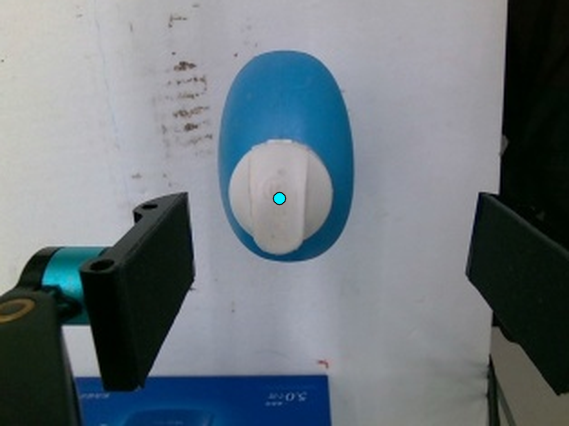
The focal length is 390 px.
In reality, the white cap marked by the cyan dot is 0.031 metres wide.
